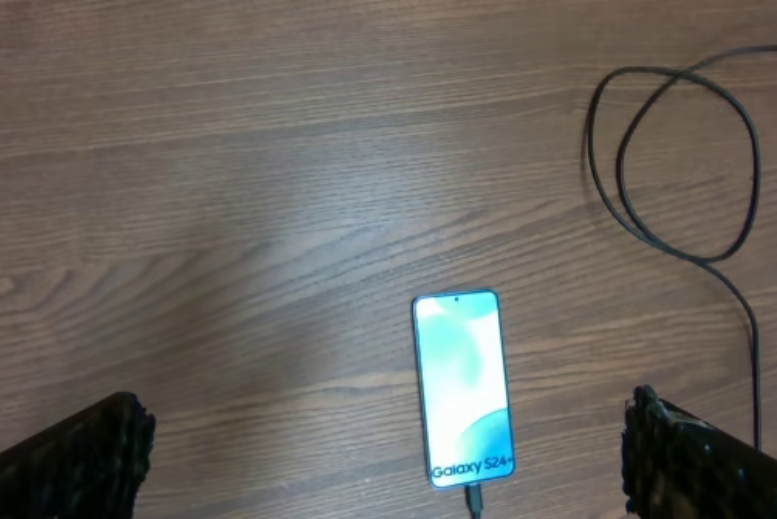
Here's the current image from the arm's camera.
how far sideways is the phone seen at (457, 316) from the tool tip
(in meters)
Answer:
0.055 to the right
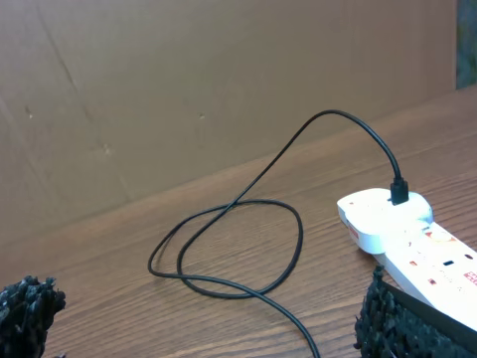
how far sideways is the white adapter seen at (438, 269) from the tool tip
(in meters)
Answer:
0.185 to the right
